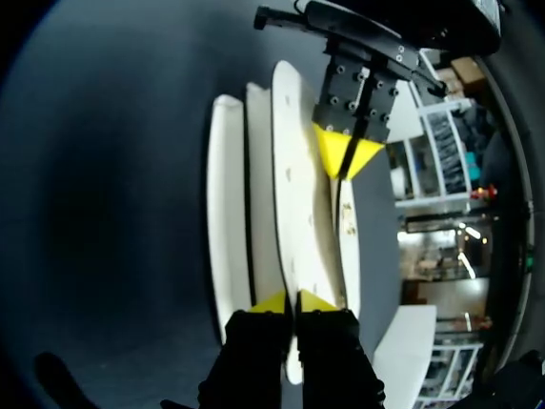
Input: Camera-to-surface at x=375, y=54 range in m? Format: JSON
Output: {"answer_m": 0.093}
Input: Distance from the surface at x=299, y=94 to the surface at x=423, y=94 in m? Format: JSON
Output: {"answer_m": 3.129}
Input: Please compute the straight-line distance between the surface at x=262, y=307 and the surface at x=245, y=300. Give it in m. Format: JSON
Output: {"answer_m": 0.048}
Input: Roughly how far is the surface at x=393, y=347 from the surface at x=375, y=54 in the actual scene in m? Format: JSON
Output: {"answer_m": 0.558}
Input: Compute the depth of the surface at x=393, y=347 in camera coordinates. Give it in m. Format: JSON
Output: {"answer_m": 0.336}
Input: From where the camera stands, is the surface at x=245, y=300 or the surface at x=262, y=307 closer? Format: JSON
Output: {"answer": "surface at x=262, y=307"}
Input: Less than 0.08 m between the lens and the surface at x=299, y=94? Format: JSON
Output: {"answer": false}
